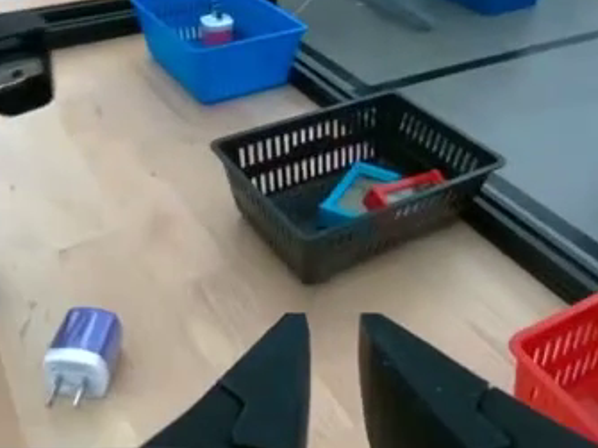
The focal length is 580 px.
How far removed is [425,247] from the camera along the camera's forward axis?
1.241 ft

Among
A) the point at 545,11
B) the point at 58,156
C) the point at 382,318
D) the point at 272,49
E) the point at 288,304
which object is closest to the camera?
the point at 382,318

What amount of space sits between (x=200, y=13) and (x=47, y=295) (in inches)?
14.84

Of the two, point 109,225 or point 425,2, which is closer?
point 109,225

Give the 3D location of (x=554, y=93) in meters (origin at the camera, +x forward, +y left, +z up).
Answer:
(2.358, -1.017, 0.519)

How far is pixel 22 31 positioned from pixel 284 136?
0.175 metres

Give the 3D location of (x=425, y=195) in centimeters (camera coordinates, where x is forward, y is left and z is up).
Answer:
(34.1, -7.3, 1.6)

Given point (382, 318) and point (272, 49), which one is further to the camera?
point (272, 49)

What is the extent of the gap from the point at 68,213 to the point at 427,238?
0.242 metres

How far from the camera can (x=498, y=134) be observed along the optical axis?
6.895ft

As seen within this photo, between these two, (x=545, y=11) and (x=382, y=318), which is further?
(x=545, y=11)

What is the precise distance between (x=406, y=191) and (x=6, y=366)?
258 mm

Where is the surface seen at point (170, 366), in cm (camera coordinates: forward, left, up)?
(29.6, 6.7, -7.4)

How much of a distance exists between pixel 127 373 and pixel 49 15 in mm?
476

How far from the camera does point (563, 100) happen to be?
2.321 meters

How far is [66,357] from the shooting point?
0.261 metres

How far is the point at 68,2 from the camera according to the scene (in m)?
0.648

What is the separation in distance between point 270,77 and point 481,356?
320 mm

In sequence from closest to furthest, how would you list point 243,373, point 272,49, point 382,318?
point 243,373
point 382,318
point 272,49

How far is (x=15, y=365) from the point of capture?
0.292m

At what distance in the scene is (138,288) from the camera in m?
0.339

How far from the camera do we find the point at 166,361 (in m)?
0.299

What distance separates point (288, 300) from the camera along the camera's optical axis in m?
0.338
